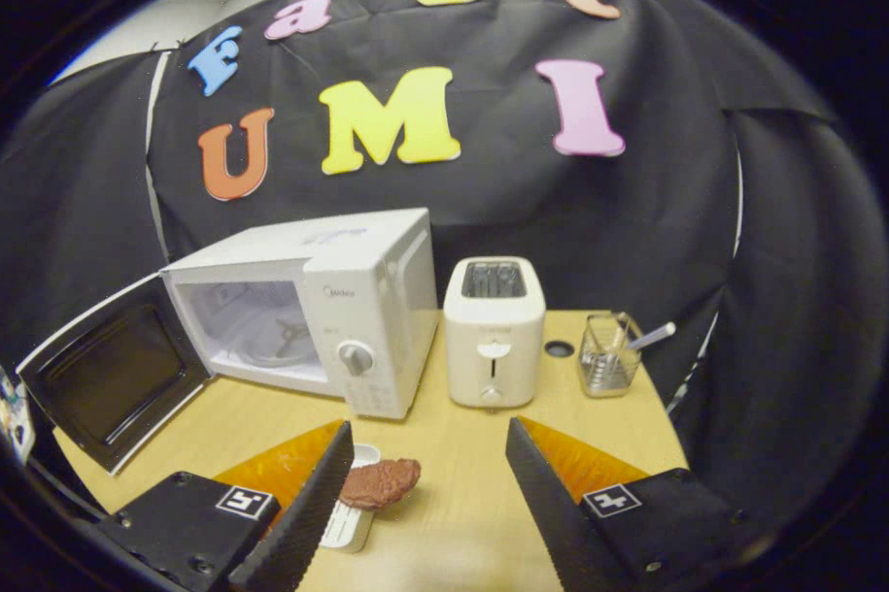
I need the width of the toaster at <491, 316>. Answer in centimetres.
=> 11.9 centimetres
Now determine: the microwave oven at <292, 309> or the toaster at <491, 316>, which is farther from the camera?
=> the microwave oven
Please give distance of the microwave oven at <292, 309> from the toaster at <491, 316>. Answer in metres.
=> 0.481 metres
